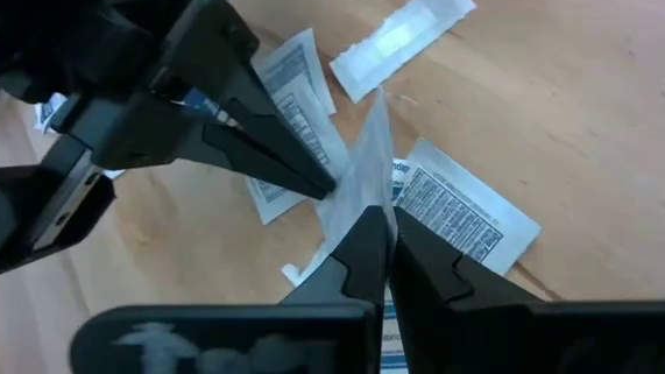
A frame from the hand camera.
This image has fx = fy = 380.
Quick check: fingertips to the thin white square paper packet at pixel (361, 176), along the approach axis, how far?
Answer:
37 millimeters.
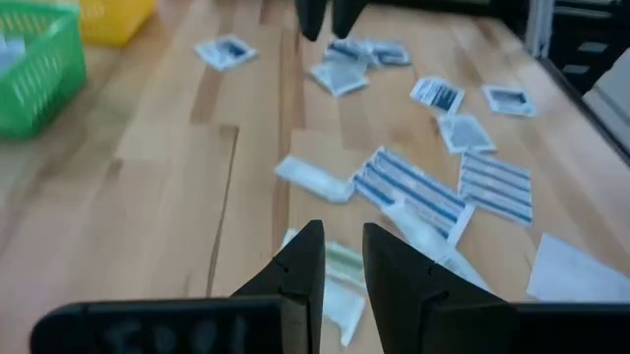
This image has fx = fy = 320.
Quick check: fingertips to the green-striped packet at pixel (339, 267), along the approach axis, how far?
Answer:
73 millimeters.
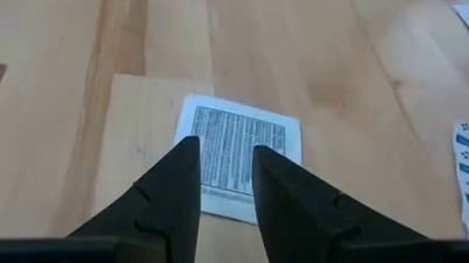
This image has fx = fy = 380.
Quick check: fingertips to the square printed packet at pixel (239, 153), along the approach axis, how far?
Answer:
31 millimeters.
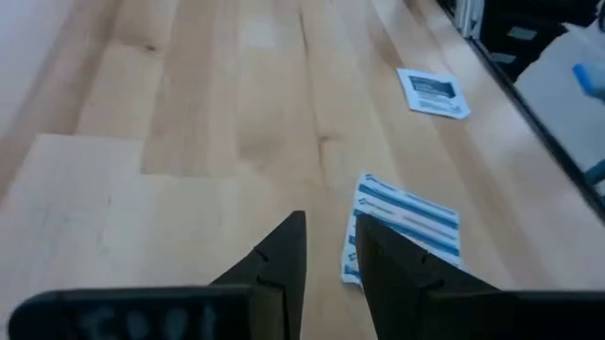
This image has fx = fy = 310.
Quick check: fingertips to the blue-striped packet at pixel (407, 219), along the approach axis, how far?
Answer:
44 millimeters.
